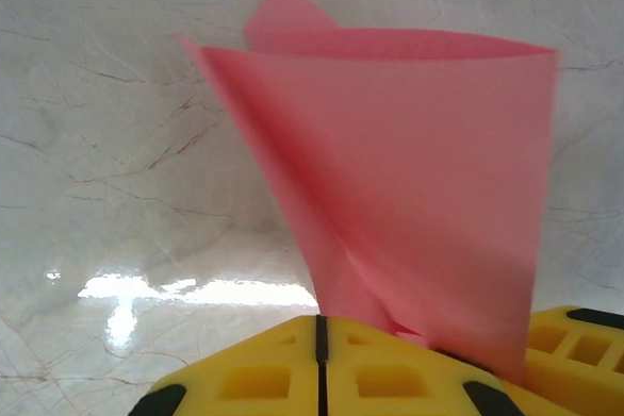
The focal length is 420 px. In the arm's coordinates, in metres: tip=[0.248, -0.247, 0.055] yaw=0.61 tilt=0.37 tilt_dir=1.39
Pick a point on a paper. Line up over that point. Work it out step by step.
Paper: at (399, 142)
Going straight down, the gripper lands at: (288, 271)
Gap right in the picture ≈ 0.032 m
Gap up in the picture ≈ 0.040 m
Picture right, in the arm's axes = (cos(yaw), sin(yaw)) = (cos(0.61), sin(0.61)) = (0.820, 0.573)
Picture up, in the arm's axes = (-sin(yaw), cos(yaw)) = (-0.573, 0.820)
Move = gap right · picture right + gap up · picture up = 0.032 · (0.820, 0.573) + 0.040 · (-0.573, 0.820) = (0.003, 0.051) m
Goal = tip + move = (0.248, -0.247) + (0.003, 0.051) = (0.251, -0.196) m
Length of the move = √(0.003² + 0.051²) = 0.051 m
Already lined up (within 0.02 m)? 0.051 ≥ 0.02, so no
